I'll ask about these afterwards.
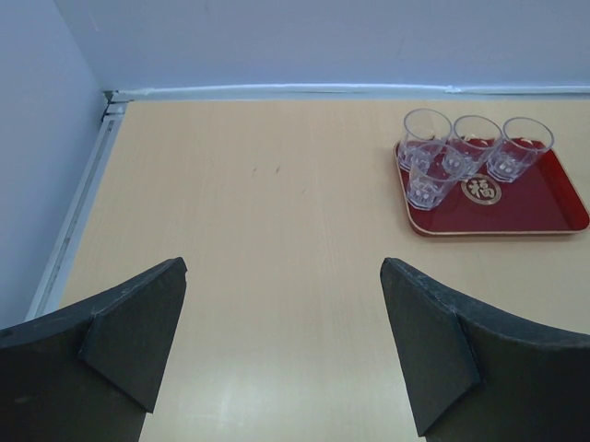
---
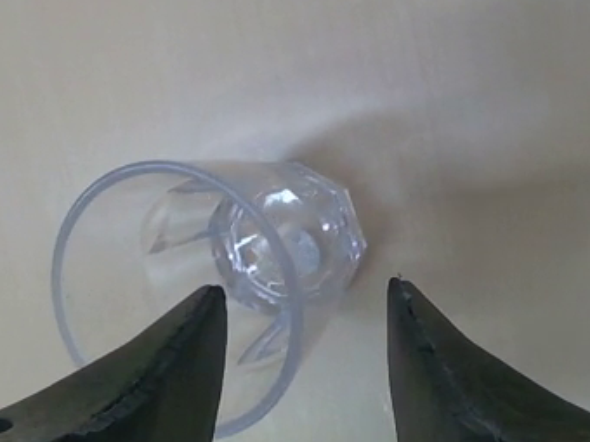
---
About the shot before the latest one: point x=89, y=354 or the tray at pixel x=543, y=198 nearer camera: Point x=89, y=354.
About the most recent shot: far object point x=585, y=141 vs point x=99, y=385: Point x=585, y=141.
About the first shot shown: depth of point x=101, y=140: 572 millimetres.
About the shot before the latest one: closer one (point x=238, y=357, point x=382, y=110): Point x=238, y=357.
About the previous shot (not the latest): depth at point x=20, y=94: 440 millimetres.
